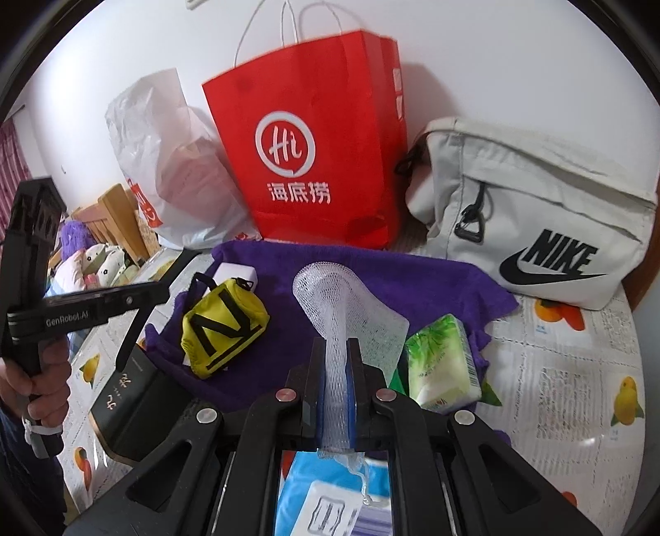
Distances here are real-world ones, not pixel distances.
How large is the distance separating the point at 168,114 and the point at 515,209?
44.7cm

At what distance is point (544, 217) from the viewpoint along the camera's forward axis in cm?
17.9

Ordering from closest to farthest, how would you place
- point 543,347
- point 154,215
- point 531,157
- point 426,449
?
point 426,449, point 531,157, point 543,347, point 154,215

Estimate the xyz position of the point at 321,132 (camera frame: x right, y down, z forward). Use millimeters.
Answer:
(-15, -156, 234)

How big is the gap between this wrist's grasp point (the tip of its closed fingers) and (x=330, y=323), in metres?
0.01

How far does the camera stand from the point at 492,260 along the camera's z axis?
0.23 m

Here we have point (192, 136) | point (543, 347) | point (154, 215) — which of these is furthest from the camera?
point (154, 215)

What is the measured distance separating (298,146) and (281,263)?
0.15 m

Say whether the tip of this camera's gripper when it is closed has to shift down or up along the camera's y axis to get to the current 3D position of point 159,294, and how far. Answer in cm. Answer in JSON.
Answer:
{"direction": "up", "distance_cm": 2.5}

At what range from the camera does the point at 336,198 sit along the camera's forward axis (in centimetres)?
29.0

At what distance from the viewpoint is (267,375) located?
234 millimetres

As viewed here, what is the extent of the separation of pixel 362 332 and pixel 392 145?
0.21 m

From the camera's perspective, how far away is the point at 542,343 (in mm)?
202

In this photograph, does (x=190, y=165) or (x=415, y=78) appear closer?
(x=415, y=78)

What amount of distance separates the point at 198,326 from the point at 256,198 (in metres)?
0.20

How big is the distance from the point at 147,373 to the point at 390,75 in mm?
398

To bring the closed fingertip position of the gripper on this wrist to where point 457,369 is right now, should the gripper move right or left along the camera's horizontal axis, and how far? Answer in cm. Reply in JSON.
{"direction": "right", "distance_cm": 8.5}

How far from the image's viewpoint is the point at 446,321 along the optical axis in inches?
7.58

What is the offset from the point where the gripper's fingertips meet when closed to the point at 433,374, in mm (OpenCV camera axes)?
(73, 35, 44)

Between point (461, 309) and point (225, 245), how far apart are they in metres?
0.32

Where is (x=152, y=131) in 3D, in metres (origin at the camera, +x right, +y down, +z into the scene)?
(-0.259, -0.210, 0.242)

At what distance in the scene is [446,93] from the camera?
0.24m

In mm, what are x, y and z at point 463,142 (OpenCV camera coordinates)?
(125, -135, 198)

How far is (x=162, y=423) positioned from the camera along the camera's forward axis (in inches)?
7.35

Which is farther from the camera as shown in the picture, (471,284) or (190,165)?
(190,165)

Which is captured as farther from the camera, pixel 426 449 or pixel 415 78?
pixel 415 78

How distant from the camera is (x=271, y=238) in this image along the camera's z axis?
1.337 feet
